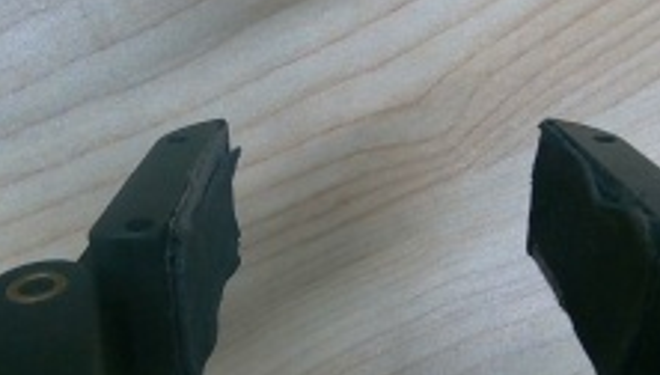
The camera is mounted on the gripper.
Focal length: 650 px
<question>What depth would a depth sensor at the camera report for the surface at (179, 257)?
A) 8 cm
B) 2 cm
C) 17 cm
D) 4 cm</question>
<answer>A</answer>
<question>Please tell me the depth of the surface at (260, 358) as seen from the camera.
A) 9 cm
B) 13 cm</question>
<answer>B</answer>
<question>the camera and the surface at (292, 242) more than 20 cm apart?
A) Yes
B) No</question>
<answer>B</answer>
